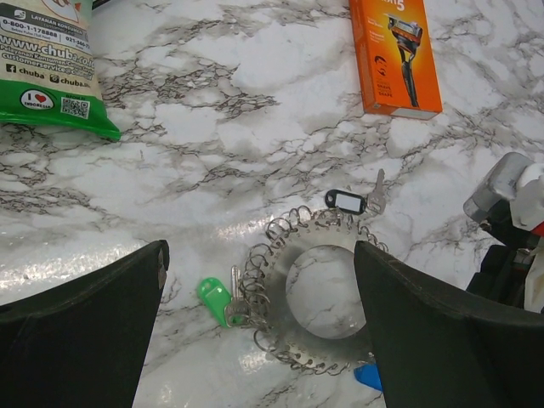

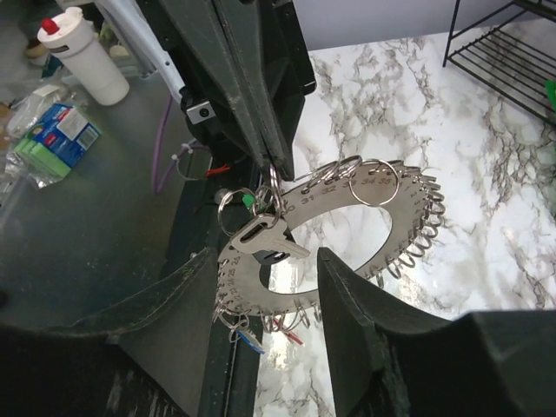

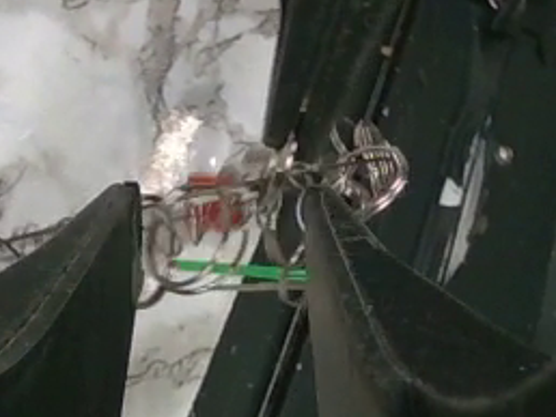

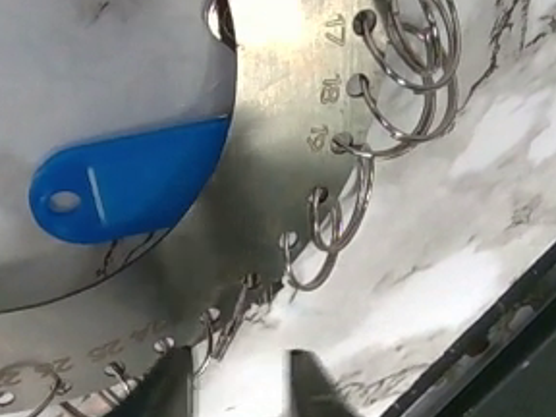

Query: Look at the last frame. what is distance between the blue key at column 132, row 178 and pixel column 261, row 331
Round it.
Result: About 0.06 m.
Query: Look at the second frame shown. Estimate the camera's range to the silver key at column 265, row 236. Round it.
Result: About 0.15 m.
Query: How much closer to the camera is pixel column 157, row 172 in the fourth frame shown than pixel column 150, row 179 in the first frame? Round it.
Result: 0.15 m.
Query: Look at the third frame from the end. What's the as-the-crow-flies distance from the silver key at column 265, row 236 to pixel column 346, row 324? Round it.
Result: About 0.08 m.
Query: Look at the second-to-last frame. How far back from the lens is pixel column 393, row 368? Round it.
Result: About 0.07 m.
